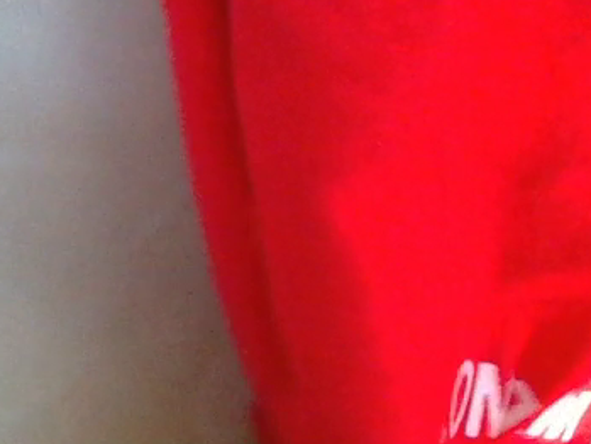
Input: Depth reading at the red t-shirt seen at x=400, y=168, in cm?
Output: 7.1 centimeters.
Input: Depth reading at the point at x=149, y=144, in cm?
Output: 6.7 centimeters.
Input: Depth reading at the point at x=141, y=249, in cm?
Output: 7.1 centimeters.
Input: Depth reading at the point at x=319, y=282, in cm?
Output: 6.9 centimeters.
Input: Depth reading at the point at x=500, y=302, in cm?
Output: 9.0 centimeters.
